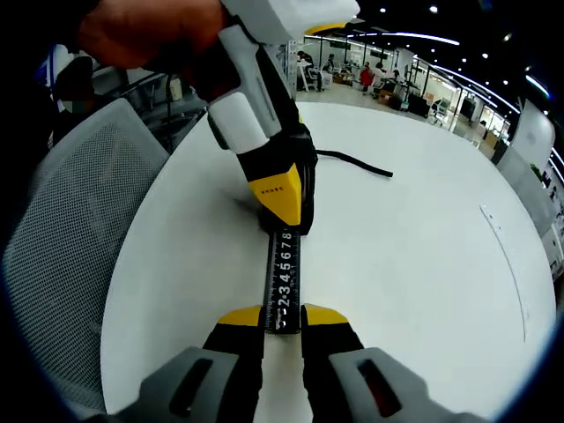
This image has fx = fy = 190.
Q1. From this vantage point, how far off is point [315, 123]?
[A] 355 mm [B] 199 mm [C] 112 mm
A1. [A] 355 mm

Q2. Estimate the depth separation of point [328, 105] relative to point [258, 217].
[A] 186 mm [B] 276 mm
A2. [B] 276 mm

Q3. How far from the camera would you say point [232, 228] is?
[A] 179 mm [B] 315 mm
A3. [A] 179 mm

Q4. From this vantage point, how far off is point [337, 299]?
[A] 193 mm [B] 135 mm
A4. [B] 135 mm

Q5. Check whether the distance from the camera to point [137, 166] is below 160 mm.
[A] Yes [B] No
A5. [B] No

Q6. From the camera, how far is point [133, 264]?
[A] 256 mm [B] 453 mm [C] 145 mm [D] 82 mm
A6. [C] 145 mm

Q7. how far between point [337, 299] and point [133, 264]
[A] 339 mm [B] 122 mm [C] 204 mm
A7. [C] 204 mm

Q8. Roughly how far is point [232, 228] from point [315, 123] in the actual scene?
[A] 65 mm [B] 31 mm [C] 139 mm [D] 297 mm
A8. [D] 297 mm

